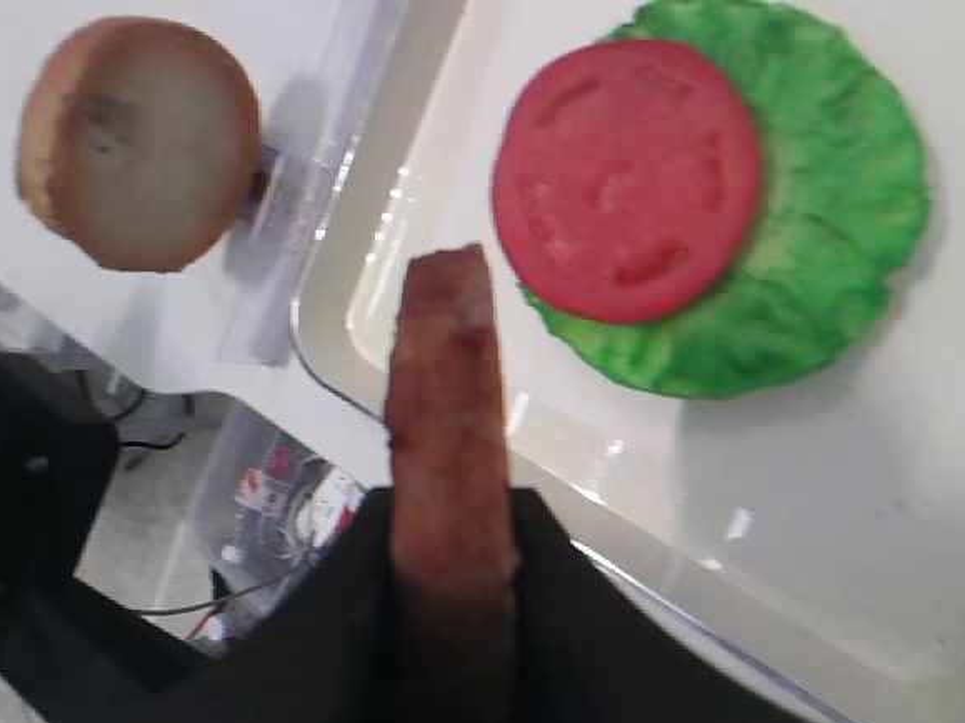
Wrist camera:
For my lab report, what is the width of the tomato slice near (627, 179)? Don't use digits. Eight centimetres
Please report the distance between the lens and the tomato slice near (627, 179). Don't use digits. Twenty-four centimetres
